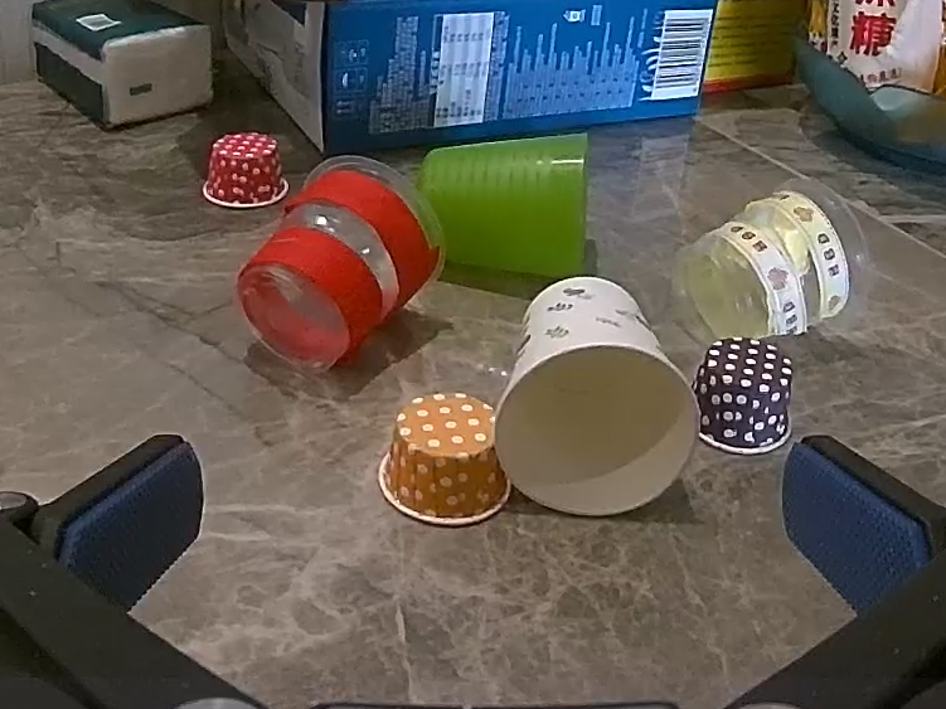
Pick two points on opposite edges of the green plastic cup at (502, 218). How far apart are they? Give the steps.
Real span ≈ 6.3 cm
Opposite edges: (502, 141), (502, 270)
Span in pixels = 270 - 141 = 129 px
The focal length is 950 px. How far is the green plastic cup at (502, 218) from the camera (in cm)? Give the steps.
Depth = focal length · real span / span in pixels = 950 · 6.3 / 129 = 46.4 cm
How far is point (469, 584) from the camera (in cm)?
29.5
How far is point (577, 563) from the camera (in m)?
0.31
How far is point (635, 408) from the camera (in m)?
0.31
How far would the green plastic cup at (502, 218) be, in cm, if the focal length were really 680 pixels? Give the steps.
Depth = focal length · real span / span in pixels = 680 · 6.3 / 129 = 33.2 cm
